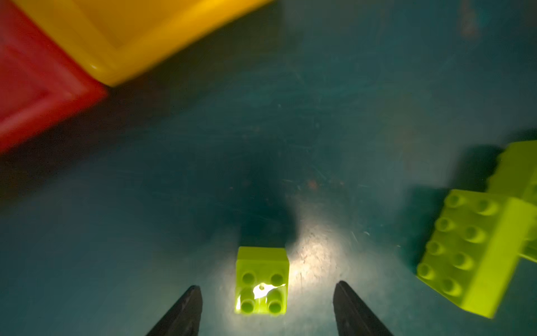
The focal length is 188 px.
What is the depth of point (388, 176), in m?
0.127
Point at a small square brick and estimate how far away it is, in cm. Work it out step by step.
Pixel: (262, 261)
Edge pixels: (235, 279), (288, 282)
Apparent size = √((288 − 235)² + (282 − 279)²) = 53 px
True size ≈ 2.9 cm
Distance = focal length × true size / apparent size = 188 × 2.9 / 53 = 10.3 cm
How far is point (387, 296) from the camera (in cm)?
13.7
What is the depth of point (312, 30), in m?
0.115
